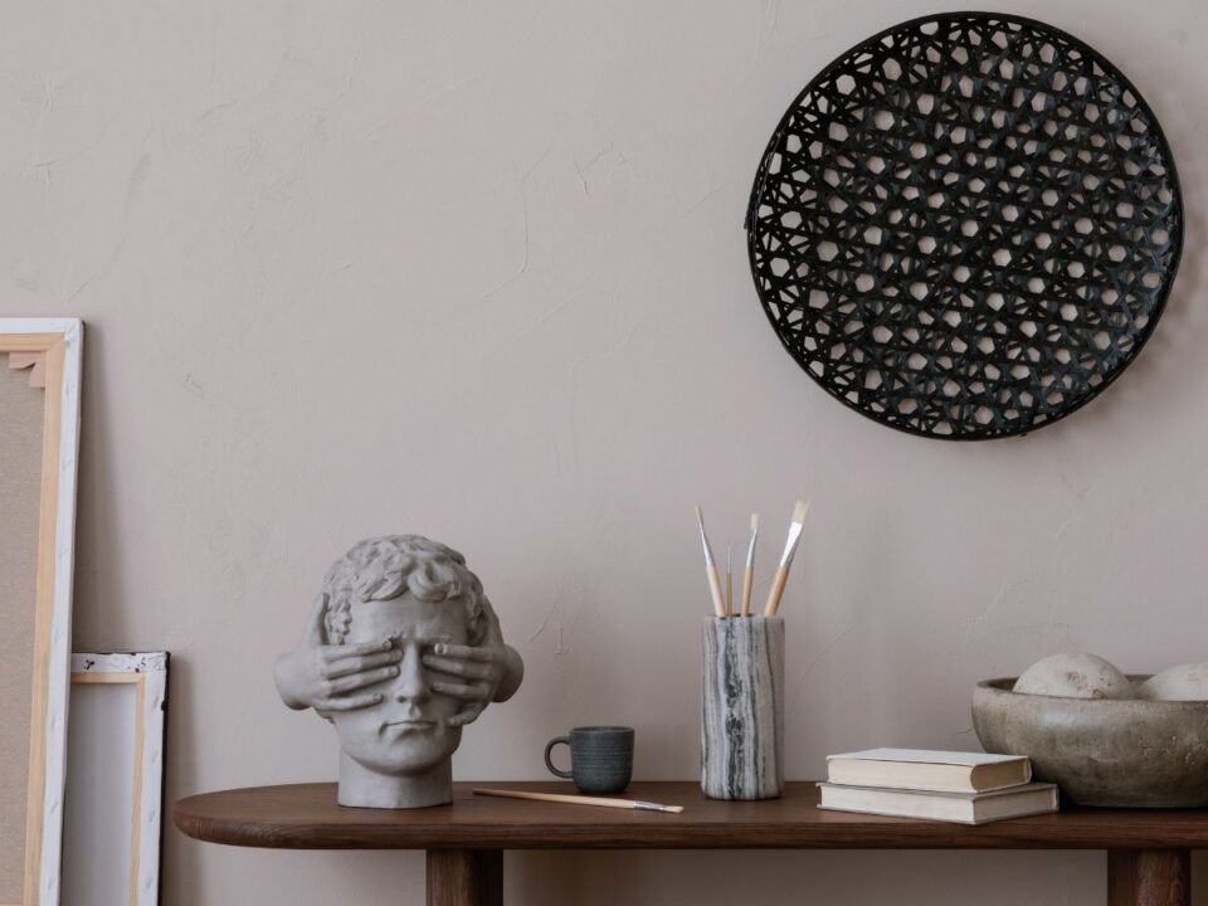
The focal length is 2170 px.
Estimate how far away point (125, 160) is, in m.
2.49
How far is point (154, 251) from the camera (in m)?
2.48
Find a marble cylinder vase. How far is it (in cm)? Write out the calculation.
Pixel: (741, 709)
Edges: (741, 798), (743, 618)
Apparent size = sqrt((743 - 741)**2 + (798 - 618)**2) = 180 px
Real size ~ 18.7 cm
Depth = focal length * real size / apparent size = 2170 * 18.7 / 180 = 225.4 cm
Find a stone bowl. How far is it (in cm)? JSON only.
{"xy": [1148, 744], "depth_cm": 213.4}
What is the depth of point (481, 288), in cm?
248.2
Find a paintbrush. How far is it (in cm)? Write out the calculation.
Pixel: (579, 800)
Edges: (476, 792), (682, 809)
Apparent size = sqrt((682 - 476)**2 + (809 - 792)**2) = 207 px
Real size ~ 20.9 cm
Depth = focal length * real size / apparent size = 2170 * 20.9 / 207 = 219.1 cm
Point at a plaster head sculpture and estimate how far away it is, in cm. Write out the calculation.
Pixel: (400, 668)
Edges: (386, 807), (409, 535)
Apparent size = sqrt((409 - 386)**2 + (807 - 535)**2) = 273 px
Real size ~ 27.4 cm
Depth = focal length * real size / apparent size = 2170 * 27.4 / 273 = 217.8 cm
